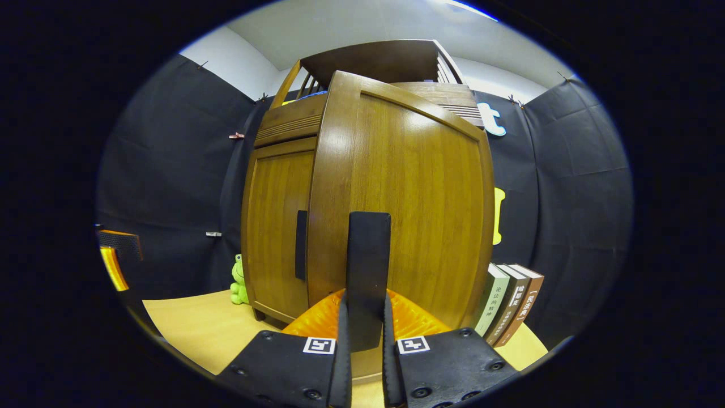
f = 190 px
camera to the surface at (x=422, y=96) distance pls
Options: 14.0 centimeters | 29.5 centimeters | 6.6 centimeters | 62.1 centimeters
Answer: 29.5 centimeters
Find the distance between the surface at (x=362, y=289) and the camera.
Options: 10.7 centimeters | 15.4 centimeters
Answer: 10.7 centimeters
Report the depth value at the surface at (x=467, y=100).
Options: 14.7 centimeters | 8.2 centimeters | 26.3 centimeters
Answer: 26.3 centimeters
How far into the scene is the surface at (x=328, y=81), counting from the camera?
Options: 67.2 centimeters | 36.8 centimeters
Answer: 67.2 centimeters
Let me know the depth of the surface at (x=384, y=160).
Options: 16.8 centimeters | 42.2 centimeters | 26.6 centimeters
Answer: 16.8 centimeters
